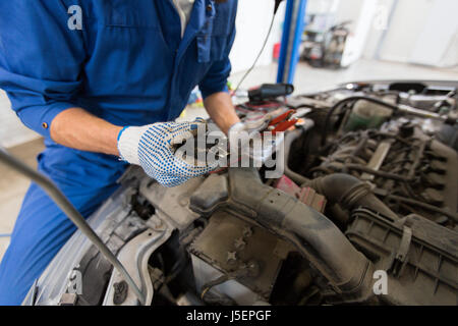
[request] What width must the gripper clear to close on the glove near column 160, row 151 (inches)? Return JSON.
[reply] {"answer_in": 4.1}
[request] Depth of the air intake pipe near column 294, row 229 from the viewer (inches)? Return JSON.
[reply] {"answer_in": 18.9}
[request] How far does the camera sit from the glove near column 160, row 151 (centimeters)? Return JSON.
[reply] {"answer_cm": 46.1}
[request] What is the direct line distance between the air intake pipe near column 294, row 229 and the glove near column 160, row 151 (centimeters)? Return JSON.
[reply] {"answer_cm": 28.4}
